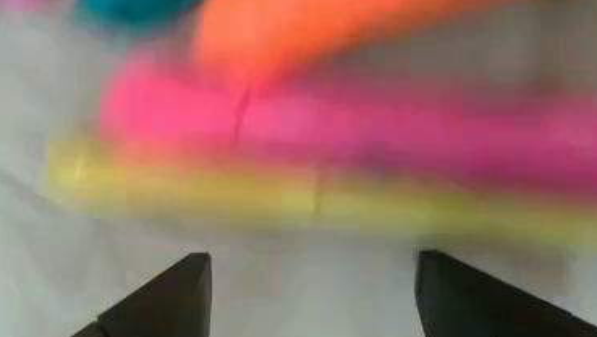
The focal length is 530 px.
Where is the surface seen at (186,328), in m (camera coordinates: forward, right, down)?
(0.084, -0.018, 0.026)

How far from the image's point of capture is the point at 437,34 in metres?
0.095

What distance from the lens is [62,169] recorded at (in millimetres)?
114

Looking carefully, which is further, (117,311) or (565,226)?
(565,226)

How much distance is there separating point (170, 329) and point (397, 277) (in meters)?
0.056

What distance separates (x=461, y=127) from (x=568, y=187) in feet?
0.076

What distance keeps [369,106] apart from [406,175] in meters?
0.016

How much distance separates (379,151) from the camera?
99 mm

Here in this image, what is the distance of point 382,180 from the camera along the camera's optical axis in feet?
0.341

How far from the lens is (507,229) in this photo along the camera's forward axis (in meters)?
0.105

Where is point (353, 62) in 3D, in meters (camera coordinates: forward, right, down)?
(0.099, 0.010, -0.020)

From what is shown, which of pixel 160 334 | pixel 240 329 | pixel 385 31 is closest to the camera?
pixel 160 334

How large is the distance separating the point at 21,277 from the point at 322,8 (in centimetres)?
10.2

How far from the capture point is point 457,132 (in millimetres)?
97

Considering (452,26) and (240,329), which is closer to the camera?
(452,26)

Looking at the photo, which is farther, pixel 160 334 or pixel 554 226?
pixel 554 226

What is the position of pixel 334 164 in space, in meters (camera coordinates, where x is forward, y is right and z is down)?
(0.102, 0.007, -0.001)

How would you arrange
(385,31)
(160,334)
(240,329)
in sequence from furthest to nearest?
(240,329)
(385,31)
(160,334)

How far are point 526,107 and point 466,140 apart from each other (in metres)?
0.012

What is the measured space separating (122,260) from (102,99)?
1.55 inches

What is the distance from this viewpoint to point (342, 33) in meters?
0.091

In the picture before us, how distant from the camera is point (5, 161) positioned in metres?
0.117

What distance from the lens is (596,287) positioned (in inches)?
4.29
